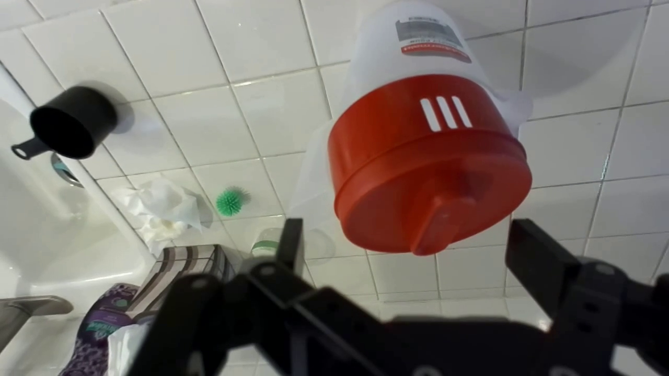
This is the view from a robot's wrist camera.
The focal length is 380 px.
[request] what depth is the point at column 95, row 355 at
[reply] It's about 67.1 centimetres away.
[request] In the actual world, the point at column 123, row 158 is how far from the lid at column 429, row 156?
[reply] Approximately 52.0 centimetres.
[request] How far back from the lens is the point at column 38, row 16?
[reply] 44.0 centimetres, roughly.
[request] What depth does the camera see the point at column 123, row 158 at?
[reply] The point at column 123, row 158 sits about 56.6 centimetres away.
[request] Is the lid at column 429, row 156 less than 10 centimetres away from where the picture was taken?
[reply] nope
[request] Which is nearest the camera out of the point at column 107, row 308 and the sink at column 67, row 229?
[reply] The point at column 107, row 308 is in front.
